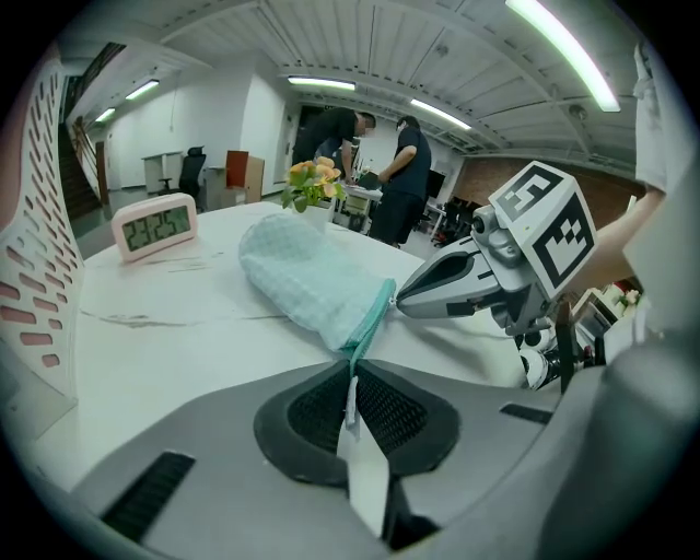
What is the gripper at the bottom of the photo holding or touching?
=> The gripper is grasping the end of the light teal fabric pouch.
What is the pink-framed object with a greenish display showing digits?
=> A digital clock
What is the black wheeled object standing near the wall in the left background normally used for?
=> Sitting on
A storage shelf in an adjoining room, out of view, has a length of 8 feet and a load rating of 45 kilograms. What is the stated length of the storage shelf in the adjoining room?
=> The stated length of the storage shelf is 8 feet.
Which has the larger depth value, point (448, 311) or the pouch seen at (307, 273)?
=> the pouch seen at (307, 273)
